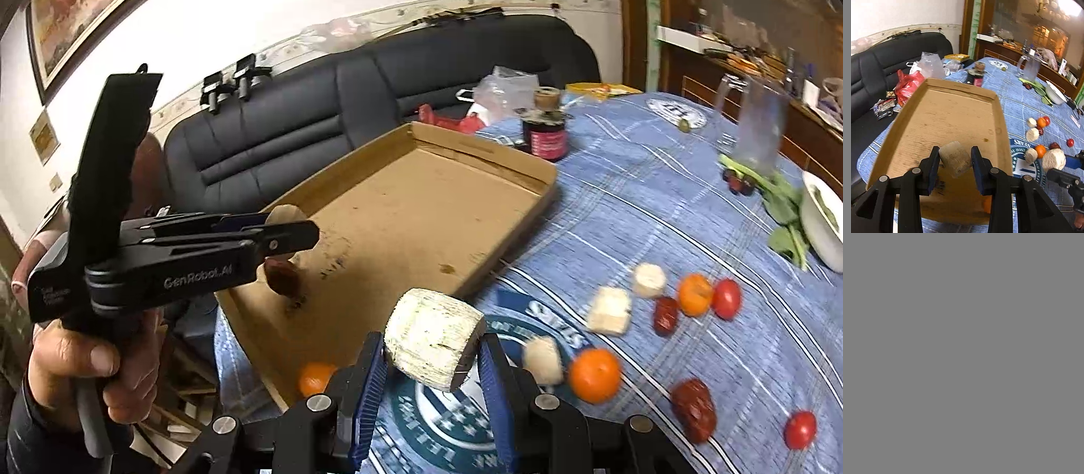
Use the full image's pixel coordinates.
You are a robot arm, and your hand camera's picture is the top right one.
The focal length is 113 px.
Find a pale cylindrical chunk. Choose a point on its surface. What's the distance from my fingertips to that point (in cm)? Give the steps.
Where the fingertips would meet: pixel (955, 149), depth ≈ 13.1 cm
Pale cylindrical chunk: pixel (955, 159), depth ≈ 10.2 cm
Ahead = object depth − fingertip depth = 10.2 − 13.1 = -2.9 cm
Right of the fingertips ≈ 0.0 cm
Down from the fingertips ≈ 0.2 cm
Distance = √(ahead² + right² + down²) = √((-2.9)² + 0.0² + 0.2²) = 2.9 cm
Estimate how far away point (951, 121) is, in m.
0.25
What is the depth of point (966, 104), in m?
0.30
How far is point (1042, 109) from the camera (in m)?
0.33
